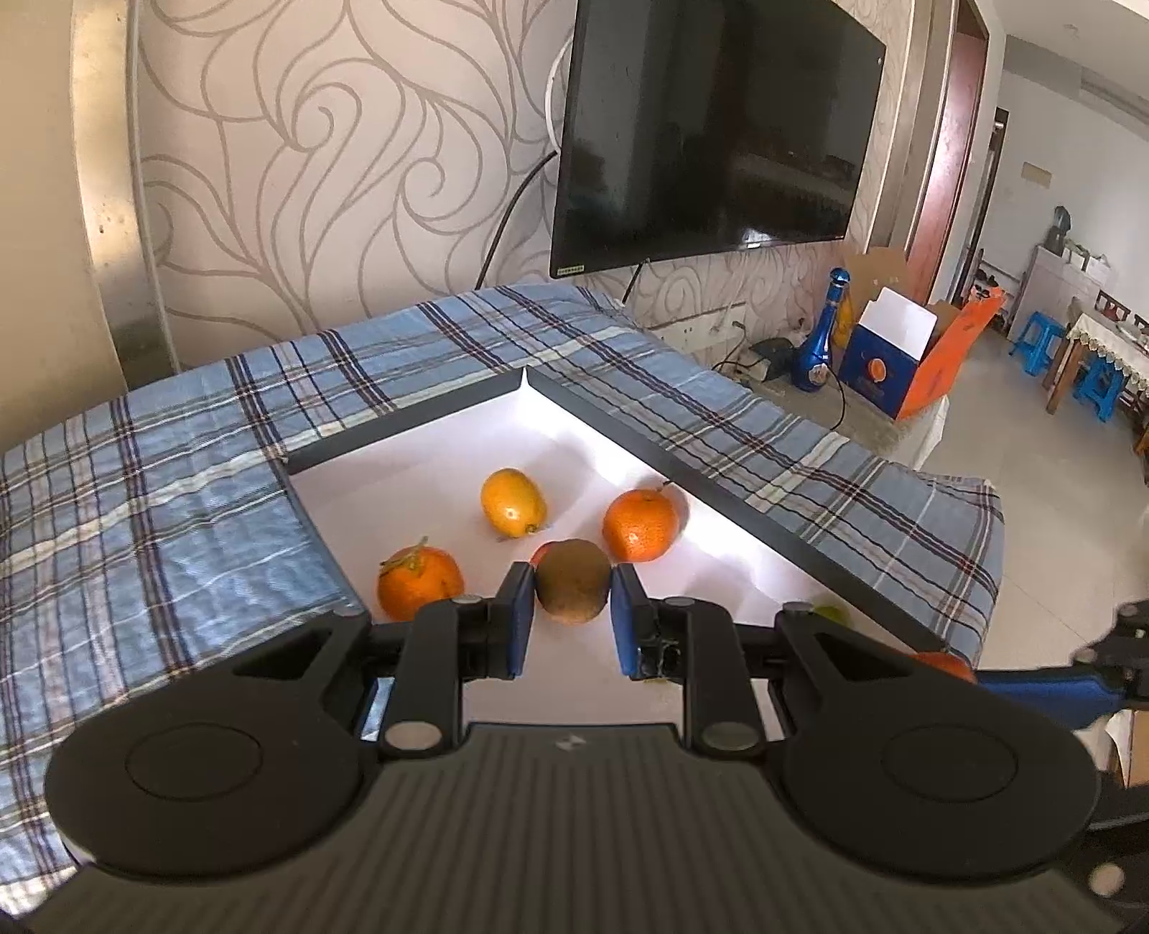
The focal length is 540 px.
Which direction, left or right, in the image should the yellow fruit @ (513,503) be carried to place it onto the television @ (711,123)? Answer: right
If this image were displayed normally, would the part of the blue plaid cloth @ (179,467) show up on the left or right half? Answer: left
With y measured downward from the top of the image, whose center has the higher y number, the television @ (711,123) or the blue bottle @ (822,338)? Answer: the blue bottle
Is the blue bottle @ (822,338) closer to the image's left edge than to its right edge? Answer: no
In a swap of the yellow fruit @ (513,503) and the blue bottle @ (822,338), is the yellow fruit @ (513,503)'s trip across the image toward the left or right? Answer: right
